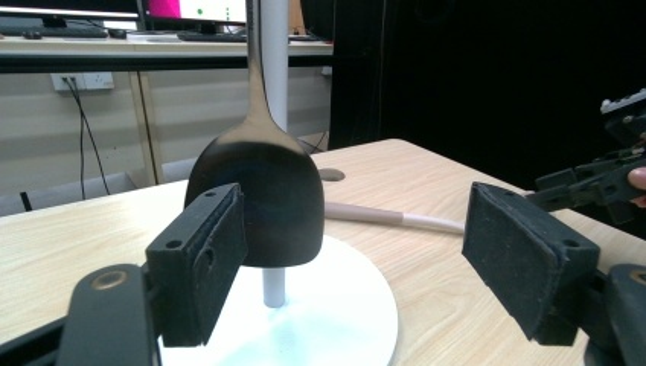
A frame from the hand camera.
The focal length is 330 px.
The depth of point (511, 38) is 1116mm.
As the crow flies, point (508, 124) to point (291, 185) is 1236mm.
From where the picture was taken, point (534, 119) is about 1115mm away.
